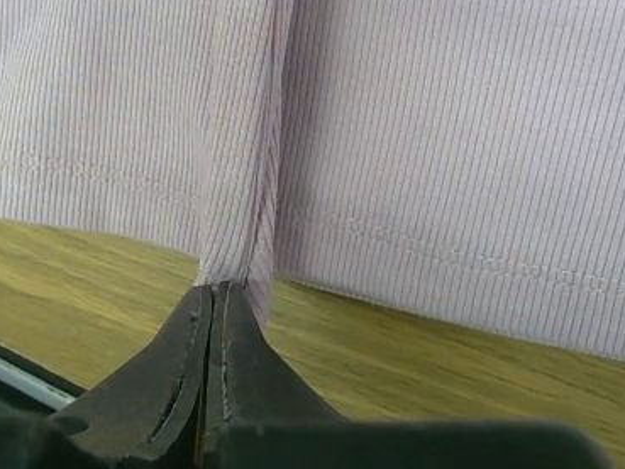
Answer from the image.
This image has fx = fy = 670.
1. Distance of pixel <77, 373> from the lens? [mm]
208 millimeters
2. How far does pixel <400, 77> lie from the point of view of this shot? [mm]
154 millimeters
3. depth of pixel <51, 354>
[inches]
8.3 inches
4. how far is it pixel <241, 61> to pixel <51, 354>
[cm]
11.9 centimeters
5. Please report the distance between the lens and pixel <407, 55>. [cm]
15.3 centimeters
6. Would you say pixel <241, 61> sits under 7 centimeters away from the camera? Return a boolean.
False
